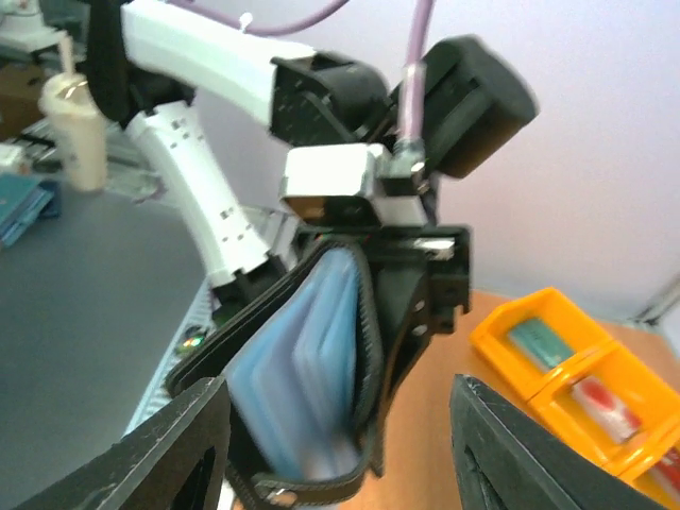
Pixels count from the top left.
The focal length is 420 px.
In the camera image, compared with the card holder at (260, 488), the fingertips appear higher.
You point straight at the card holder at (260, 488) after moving 2.7 centimeters left and 6.4 centimeters down.
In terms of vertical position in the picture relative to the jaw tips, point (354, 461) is further down.
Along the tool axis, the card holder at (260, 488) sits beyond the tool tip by 2.2 centimeters.
